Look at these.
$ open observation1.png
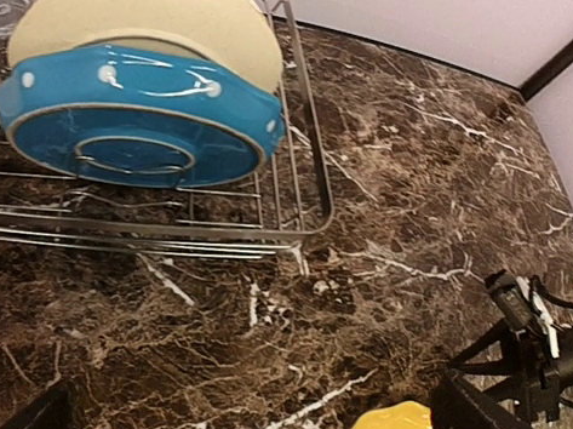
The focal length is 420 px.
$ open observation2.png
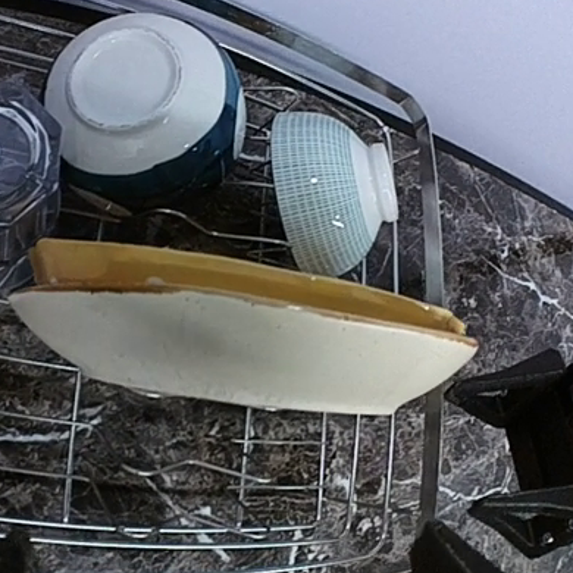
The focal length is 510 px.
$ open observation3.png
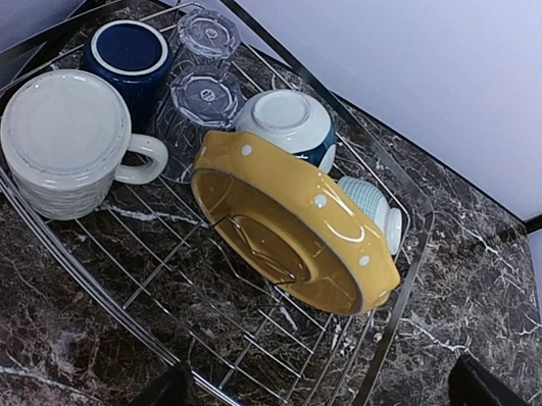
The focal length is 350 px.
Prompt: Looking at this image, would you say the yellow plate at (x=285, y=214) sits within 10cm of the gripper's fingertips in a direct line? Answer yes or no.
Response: no

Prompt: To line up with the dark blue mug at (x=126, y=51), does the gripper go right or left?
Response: left

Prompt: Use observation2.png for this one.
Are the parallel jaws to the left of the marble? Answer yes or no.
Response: no

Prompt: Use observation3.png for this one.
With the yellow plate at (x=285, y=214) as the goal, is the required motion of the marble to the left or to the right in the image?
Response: right

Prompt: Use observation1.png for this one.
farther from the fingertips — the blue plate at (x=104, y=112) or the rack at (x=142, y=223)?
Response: the rack

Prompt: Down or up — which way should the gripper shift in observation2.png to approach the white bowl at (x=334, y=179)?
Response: up

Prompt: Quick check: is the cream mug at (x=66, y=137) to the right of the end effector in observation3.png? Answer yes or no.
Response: no

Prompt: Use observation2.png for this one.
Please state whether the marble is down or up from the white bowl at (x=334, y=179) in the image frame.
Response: down

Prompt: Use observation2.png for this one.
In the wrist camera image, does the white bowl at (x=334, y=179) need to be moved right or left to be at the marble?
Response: left

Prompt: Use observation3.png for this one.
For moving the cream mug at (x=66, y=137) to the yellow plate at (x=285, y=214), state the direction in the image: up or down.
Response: down

